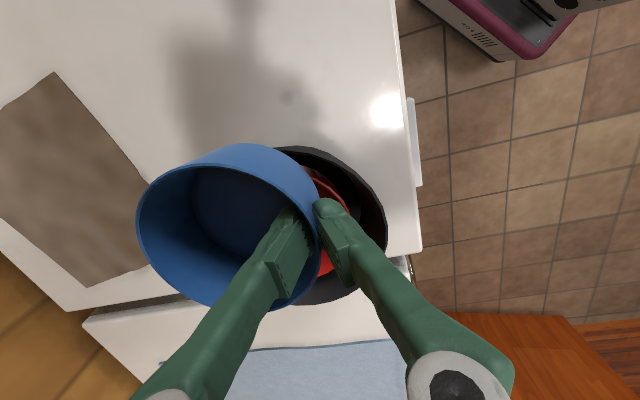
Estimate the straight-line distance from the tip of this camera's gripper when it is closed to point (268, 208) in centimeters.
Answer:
4.2

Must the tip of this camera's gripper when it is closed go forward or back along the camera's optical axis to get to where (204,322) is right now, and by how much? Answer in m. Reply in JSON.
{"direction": "back", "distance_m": 0.057}

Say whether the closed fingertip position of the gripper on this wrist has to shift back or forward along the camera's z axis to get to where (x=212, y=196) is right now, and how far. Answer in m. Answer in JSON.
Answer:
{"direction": "forward", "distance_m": 0.027}

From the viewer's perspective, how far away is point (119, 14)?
20.7 centimetres

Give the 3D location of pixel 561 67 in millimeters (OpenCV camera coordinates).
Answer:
(907, -497, 918)

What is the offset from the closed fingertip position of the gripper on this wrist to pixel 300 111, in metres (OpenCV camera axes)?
(-0.015, -0.098, 0.099)

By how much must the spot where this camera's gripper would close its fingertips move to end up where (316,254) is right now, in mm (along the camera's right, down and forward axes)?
(2, 18, 1)

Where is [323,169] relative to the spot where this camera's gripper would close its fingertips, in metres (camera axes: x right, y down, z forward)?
(0.007, -0.044, 0.119)

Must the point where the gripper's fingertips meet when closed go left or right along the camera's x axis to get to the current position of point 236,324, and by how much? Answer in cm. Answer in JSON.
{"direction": "left", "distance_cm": 2.3}

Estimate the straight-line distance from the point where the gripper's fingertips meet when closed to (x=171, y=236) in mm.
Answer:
88

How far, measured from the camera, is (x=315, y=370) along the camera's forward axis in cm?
43.0

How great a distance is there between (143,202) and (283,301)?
0.090 metres

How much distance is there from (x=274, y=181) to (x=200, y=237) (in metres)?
0.095

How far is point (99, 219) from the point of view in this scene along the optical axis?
304 millimetres

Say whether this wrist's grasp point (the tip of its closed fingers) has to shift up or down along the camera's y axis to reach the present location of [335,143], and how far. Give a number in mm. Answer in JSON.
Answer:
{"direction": "up", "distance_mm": 70}

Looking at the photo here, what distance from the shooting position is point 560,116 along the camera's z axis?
0.995 meters

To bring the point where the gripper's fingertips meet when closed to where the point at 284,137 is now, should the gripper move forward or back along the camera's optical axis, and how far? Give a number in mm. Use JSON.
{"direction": "forward", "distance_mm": 112}

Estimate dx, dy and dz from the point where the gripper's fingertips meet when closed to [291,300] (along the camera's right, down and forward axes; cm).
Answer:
(-1.3, 4.5, 0.5)

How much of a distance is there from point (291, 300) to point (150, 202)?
0.091 metres

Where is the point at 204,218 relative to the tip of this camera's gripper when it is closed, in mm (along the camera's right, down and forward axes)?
(-77, 0, 35)
